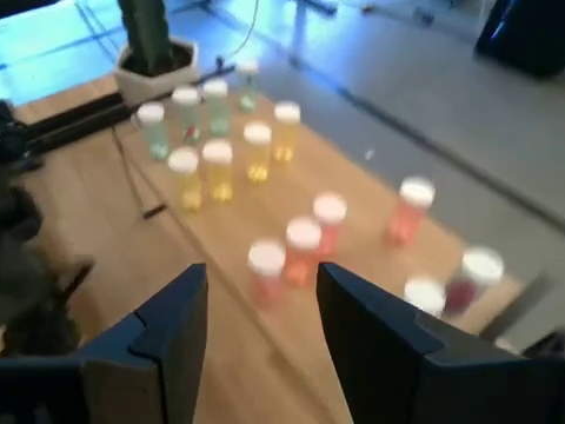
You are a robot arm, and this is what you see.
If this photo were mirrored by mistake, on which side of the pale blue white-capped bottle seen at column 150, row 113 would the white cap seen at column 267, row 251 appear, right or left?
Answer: left
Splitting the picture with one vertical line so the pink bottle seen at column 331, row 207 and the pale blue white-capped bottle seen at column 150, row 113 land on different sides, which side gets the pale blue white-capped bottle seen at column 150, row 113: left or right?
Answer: left
